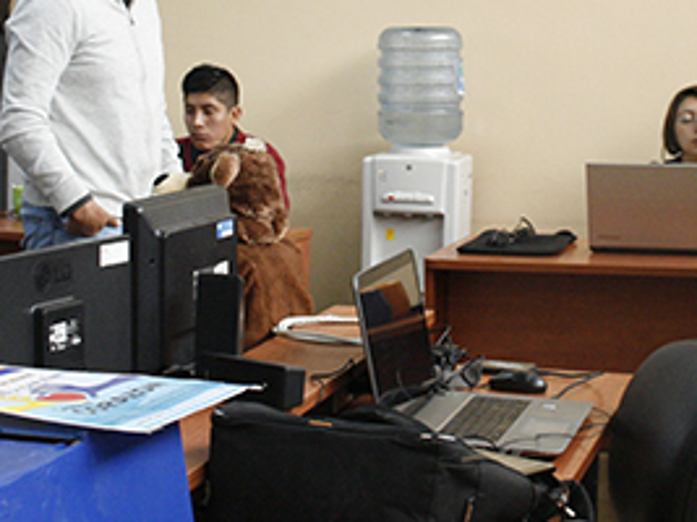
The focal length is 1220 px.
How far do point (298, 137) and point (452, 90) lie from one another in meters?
0.68

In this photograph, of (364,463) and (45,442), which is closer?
(45,442)

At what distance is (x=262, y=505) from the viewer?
1.51 m

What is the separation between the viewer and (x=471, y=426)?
6.52ft

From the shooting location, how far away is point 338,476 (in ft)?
4.75

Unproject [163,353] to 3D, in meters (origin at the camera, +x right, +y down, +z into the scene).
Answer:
(-0.29, 0.15, 1.94)

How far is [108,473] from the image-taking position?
4.02 feet

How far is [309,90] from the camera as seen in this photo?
15.5 feet

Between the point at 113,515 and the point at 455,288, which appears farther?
the point at 455,288

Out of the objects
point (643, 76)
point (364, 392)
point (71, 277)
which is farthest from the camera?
point (643, 76)

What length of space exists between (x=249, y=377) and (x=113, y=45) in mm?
1090

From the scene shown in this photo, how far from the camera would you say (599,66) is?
4320mm

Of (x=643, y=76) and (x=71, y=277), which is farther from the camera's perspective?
(x=643, y=76)

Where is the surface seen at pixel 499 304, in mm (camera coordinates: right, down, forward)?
(433, 123, 3454)

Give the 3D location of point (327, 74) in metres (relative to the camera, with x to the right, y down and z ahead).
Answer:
(-0.08, -0.72, 4.68)

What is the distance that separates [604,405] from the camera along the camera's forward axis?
7.11ft

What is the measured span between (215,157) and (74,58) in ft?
1.20

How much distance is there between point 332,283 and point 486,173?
2.52 feet

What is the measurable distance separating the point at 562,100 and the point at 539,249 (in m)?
1.19

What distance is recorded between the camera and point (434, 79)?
4.46 metres

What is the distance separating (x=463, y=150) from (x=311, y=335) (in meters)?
2.22

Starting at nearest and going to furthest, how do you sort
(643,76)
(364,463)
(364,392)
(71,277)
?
1. (364,463)
2. (71,277)
3. (364,392)
4. (643,76)

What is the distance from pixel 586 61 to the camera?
4.34 meters
